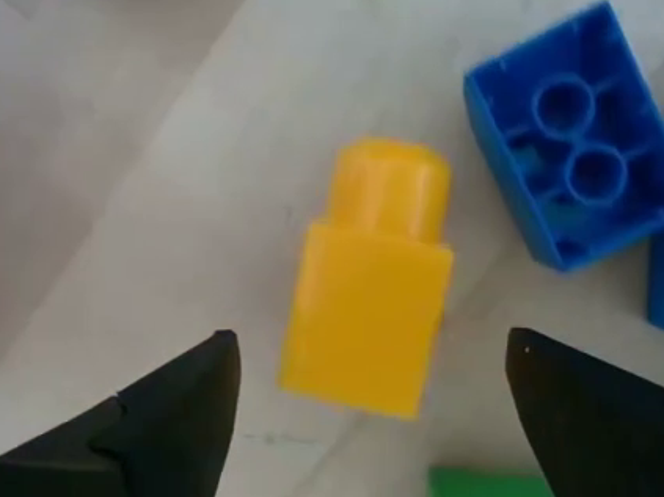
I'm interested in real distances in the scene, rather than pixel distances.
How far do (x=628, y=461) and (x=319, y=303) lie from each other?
6.2 centimetres

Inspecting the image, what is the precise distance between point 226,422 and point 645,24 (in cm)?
13.8

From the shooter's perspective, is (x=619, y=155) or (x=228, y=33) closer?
(x=619, y=155)

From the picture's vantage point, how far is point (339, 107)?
0.449 ft

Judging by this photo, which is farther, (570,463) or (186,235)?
(186,235)

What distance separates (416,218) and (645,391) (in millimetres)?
50

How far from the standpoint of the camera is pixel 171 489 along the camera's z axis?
0.070m

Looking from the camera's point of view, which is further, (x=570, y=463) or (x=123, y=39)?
(x=123, y=39)

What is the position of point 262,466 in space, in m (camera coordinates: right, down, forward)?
(-0.020, 0.064, 0.148)

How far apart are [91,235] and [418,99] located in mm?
99

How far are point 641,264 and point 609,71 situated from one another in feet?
0.183

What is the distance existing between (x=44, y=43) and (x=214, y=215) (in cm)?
6.7

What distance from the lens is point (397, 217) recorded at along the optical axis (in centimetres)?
10.6

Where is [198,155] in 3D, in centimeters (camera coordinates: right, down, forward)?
(-3.7, -2.6, 14.0)

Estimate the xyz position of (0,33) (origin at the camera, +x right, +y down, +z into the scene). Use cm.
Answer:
(-9.3, -6.0, 14.0)

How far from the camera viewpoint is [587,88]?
0.104 meters

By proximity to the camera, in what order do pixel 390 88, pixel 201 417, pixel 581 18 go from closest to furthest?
pixel 201 417 < pixel 581 18 < pixel 390 88

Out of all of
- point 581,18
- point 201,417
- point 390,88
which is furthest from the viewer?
point 390,88

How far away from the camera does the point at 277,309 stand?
14.3cm

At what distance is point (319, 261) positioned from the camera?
109mm

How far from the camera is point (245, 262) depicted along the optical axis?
143mm

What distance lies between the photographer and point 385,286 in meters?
0.107

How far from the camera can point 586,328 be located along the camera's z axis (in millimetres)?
139
